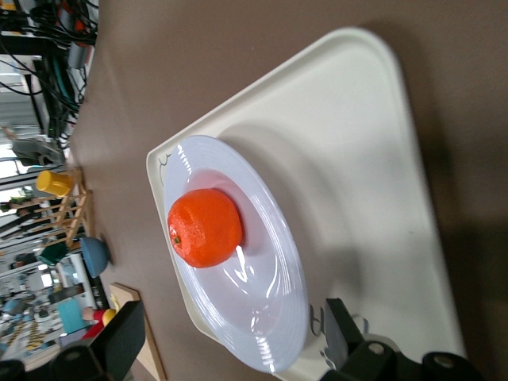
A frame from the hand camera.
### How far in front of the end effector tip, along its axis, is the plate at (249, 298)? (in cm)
Approx. 15.2cm.

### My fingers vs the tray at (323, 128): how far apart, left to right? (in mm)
Roughly 55mm to the right for the tray at (323, 128).

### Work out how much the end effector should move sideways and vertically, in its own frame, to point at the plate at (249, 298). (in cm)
To center the plate at (249, 298) on the tool axis, the gripper moves 0.6cm to the right and 7.0cm down.

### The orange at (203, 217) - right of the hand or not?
No.

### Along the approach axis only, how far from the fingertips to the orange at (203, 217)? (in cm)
Around 10.6cm forward.

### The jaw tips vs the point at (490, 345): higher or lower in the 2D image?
The jaw tips are higher in the 2D image.

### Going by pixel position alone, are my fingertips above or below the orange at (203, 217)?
In the image, the fingertips are below the orange at (203, 217).

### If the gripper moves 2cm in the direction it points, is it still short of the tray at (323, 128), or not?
Yes.

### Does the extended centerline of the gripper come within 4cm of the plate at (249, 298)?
No.

